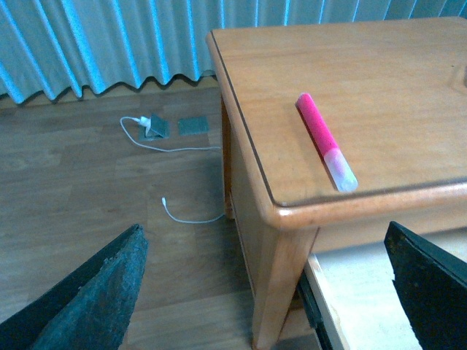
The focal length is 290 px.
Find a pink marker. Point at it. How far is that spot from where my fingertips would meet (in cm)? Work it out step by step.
Where the fingertips would meet: at (258, 240), depth ≈ 10.2 cm
Pink marker: at (343, 175), depth ≈ 23.6 cm
Ahead = object depth - fingertip depth = 23.6 - 10.2 = 13.4 cm
Right of the fingertips ≈ 8.0 cm
Down from the fingertips ≈ -2.5 cm
Total distance = sqrt(ahead^2 + right^2 + down^2) = sqrt(13.4^2 + 8.0^2 + (-2.5)^2) = 15.8 cm
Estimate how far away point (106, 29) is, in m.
1.219
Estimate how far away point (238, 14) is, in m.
1.291
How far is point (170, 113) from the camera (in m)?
1.301
